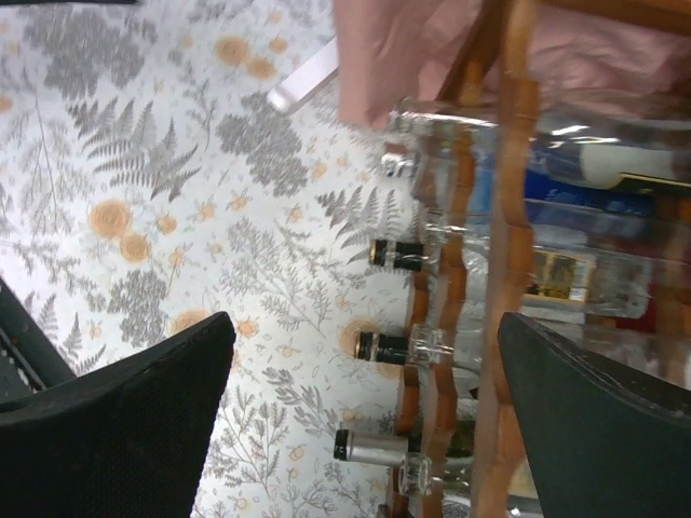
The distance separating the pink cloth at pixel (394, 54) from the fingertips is 35.1 centimetres.
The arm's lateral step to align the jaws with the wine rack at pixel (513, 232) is 8.0 centimetres to the right.
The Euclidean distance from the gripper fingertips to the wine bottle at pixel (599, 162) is 32.0 centimetres.
